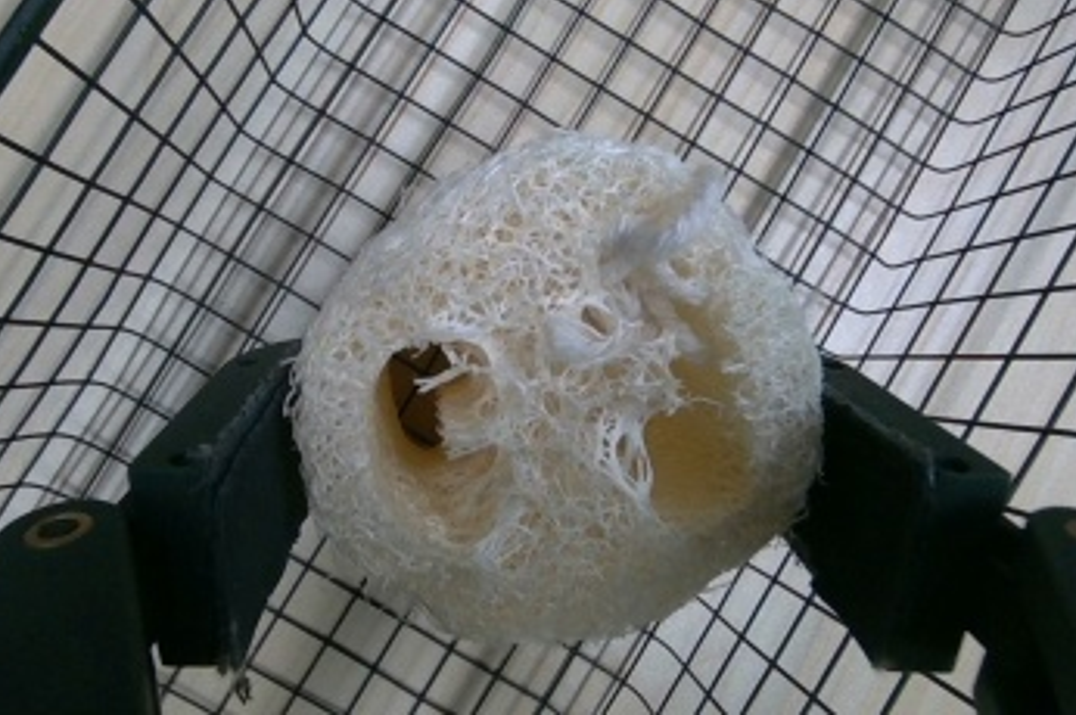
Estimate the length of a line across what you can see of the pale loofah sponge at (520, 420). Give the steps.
True span ≈ 5.5 cm
Opposite edges: (337, 539), (763, 264)
Span in pixels = √((763 − 337)² + (539 − 264)²) = 507 px
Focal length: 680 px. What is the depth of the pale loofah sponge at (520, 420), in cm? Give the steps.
Depth = focal length × true span / span in pixels = 680 × 5.5 / 507 = 7.4 cm
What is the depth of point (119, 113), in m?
0.15
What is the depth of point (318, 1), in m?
0.16
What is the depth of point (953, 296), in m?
0.16
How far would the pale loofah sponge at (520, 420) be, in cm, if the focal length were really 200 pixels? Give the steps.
Depth = focal length × true span / span in pixels = 200 × 5.5 / 507 = 2.2 cm
